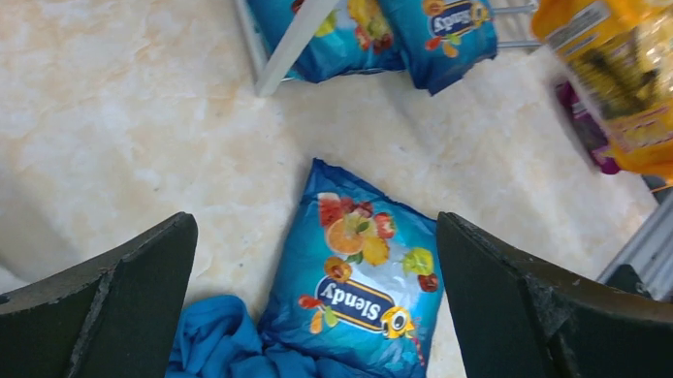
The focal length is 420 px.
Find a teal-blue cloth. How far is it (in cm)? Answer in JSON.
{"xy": [224, 366], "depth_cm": 35.5}
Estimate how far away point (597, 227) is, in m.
0.608
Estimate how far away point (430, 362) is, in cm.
46.3
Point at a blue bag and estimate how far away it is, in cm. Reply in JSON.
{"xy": [355, 297], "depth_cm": 39.7}
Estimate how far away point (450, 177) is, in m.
0.532
